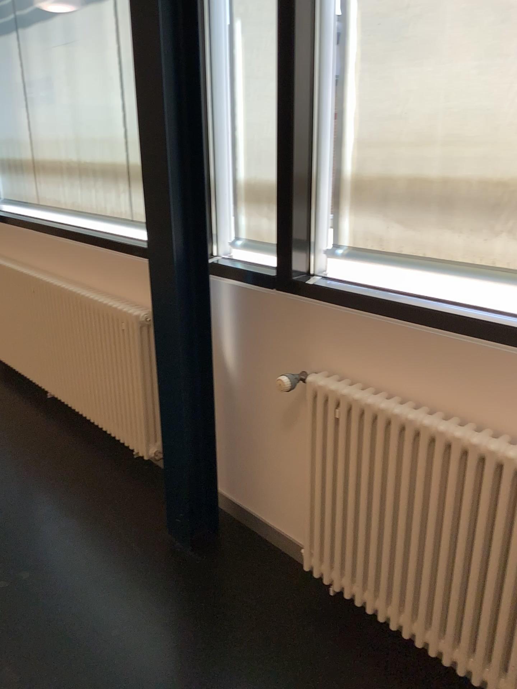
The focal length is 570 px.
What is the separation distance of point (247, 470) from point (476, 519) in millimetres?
1146

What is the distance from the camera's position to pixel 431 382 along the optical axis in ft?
5.41

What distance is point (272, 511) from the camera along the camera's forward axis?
240 centimetres

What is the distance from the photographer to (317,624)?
196 centimetres

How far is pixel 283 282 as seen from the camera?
2.07m

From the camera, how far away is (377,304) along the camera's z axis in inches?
69.6

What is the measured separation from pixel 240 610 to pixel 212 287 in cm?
116

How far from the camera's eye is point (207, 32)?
5.94 ft

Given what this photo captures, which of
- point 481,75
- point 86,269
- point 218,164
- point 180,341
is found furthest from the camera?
point 86,269

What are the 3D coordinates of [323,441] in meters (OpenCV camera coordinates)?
(0.22, 0.35, 1.94)

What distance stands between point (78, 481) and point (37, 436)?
610 mm

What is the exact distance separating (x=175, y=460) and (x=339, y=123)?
4.83ft

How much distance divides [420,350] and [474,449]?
0.32 m

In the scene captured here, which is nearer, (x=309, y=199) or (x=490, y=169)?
(x=490, y=169)

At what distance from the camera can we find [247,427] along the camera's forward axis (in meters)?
2.41

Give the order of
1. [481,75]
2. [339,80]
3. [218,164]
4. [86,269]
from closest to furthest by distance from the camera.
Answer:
1. [481,75]
2. [339,80]
3. [218,164]
4. [86,269]

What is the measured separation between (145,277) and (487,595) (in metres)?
1.95

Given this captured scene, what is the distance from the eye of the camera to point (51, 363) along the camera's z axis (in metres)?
3.69

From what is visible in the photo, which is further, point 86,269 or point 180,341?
point 86,269

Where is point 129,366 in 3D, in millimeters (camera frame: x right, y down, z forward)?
(-634, 144, 2846)

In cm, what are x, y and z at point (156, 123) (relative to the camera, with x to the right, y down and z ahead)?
(-33, -69, 186)

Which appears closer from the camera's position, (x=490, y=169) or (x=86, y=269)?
(x=490, y=169)

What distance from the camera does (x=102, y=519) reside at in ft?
8.27
